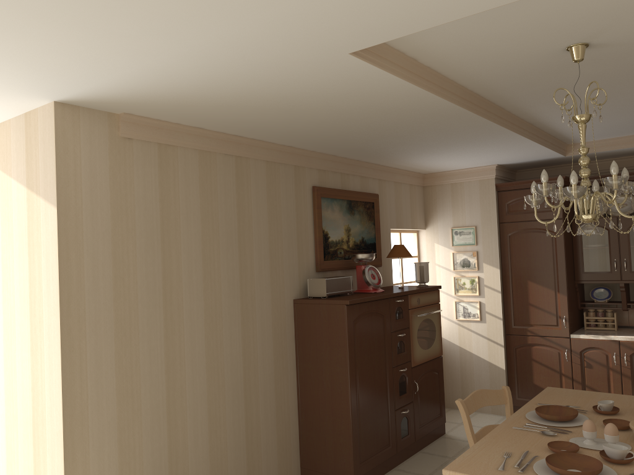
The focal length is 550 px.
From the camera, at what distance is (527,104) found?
3.61 m

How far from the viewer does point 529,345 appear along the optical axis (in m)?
5.34

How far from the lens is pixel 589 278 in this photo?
5280mm

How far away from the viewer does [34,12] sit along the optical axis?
5.88 feet

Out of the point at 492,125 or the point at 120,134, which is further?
the point at 492,125

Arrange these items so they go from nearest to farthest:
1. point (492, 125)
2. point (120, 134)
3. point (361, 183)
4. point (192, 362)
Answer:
point (120, 134) → point (192, 362) → point (492, 125) → point (361, 183)

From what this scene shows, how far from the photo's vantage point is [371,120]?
3.45 metres

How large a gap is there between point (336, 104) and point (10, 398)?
2432mm

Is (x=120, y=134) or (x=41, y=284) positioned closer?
(x=41, y=284)

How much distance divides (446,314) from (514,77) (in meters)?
3.29

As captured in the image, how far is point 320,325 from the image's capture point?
13.0ft

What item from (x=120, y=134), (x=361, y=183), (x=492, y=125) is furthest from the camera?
(x=361, y=183)

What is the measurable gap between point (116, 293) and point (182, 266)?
469 mm

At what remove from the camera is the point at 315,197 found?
437cm

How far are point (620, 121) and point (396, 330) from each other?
237 cm

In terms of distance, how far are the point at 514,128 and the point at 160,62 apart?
8.77 feet

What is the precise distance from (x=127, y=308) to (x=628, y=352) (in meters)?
4.23

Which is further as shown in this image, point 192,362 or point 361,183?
point 361,183

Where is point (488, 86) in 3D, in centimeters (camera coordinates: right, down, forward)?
(99, -87, 316)

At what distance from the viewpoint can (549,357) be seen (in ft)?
17.1

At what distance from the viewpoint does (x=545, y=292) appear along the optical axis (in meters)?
5.24

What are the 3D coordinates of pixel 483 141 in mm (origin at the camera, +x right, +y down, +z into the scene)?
(1293, -746, 4254)

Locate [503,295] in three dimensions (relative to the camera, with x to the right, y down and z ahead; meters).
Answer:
(1.86, 0.58, 5.48)
